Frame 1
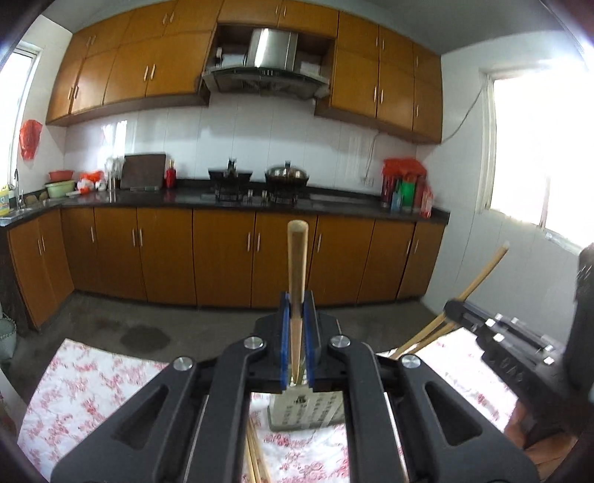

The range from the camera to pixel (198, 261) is 1.32 m.
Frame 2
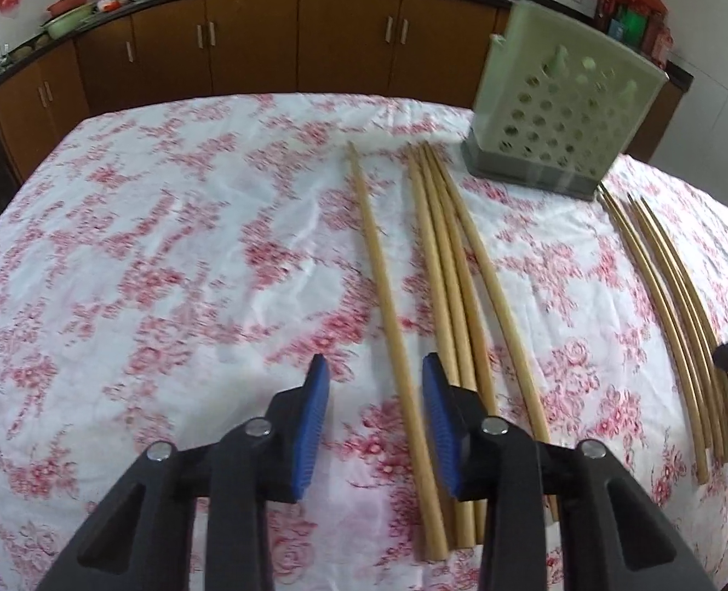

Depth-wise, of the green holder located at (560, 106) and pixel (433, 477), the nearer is pixel (433, 477).
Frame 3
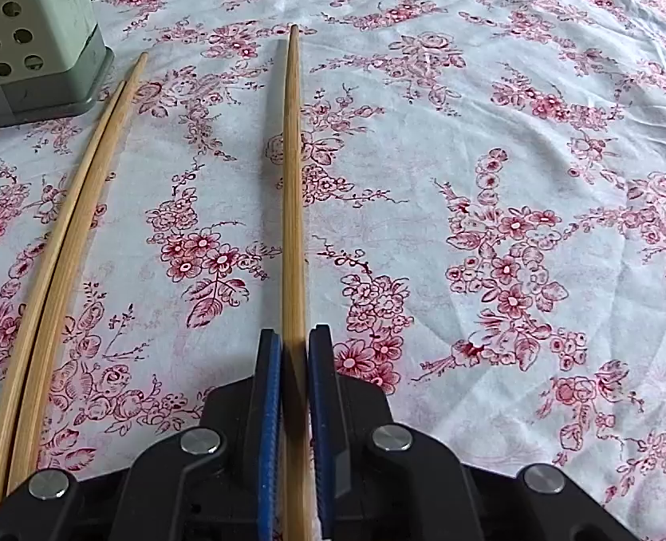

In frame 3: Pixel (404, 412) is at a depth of 0.12 m.
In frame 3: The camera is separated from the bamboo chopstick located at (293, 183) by 0.17 m.
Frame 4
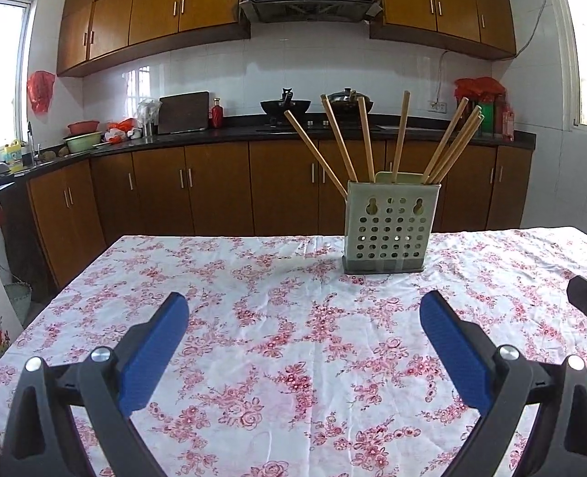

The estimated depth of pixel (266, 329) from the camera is 0.31 m.
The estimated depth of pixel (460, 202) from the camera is 1.55 m.
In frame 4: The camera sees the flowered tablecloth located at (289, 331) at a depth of 0.31 m.
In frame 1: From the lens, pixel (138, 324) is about 1.15 m away.
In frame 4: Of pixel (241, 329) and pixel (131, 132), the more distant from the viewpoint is pixel (131, 132).
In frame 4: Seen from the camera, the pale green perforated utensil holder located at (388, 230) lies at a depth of 0.38 m.
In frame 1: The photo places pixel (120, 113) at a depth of 1.29 m.
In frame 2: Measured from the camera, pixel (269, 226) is 0.19 m away.
